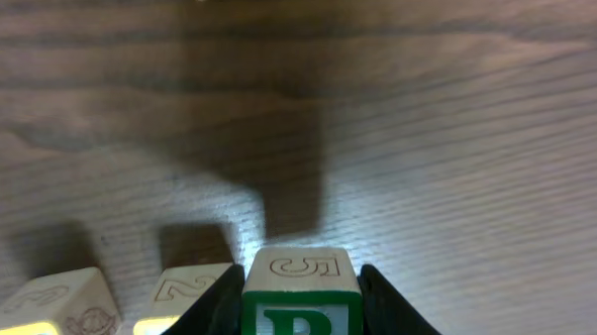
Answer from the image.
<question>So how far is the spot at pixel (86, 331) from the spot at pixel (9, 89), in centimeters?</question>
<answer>8.7 centimeters</answer>
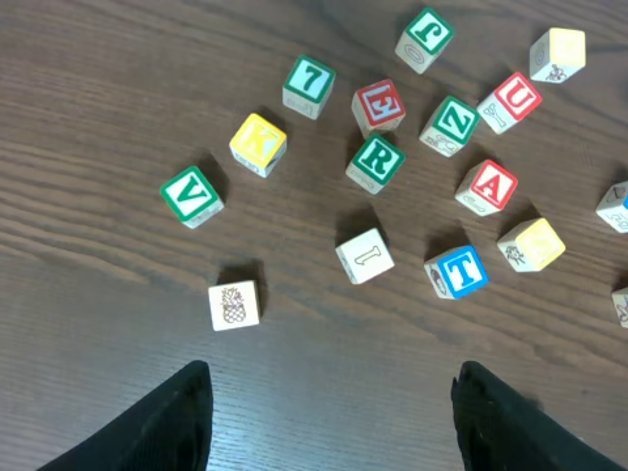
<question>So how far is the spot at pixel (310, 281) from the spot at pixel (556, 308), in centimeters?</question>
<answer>20.0 centimeters</answer>
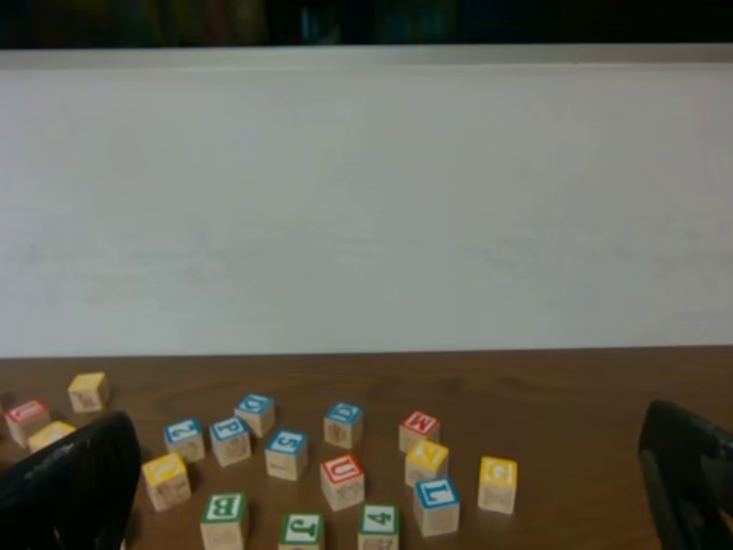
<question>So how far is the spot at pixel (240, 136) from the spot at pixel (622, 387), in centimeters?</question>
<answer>53.5 centimeters</answer>
